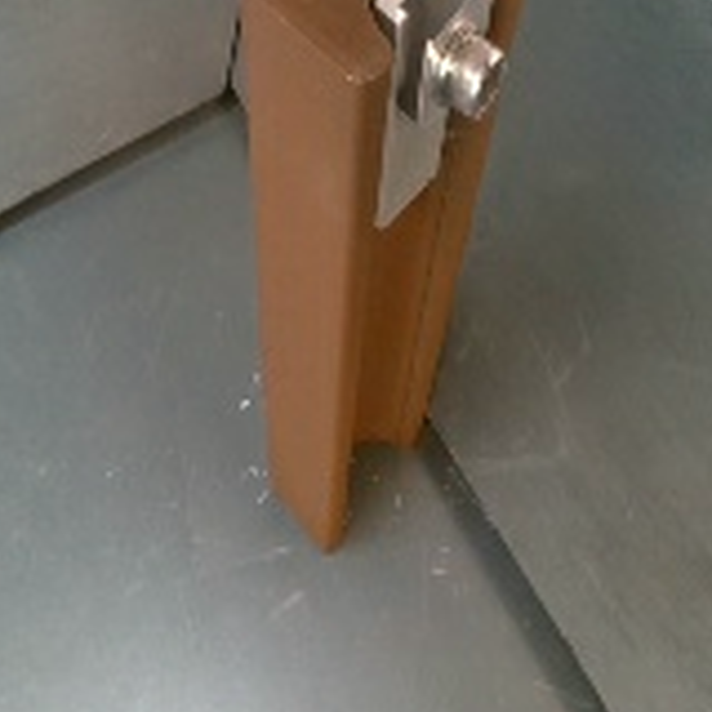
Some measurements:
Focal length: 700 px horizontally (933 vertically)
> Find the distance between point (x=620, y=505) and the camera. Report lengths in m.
Its depth is about 0.201 meters.
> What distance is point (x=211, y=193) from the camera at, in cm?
That's 28.9 centimeters.
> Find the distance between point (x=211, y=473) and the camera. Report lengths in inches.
Roughly 9.3 inches from the viewpoint.
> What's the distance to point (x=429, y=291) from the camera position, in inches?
I'd estimate 7.4 inches.
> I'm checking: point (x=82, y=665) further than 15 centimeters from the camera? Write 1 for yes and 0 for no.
1
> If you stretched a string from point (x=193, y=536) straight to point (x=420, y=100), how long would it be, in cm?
About 14.5 centimeters apart.
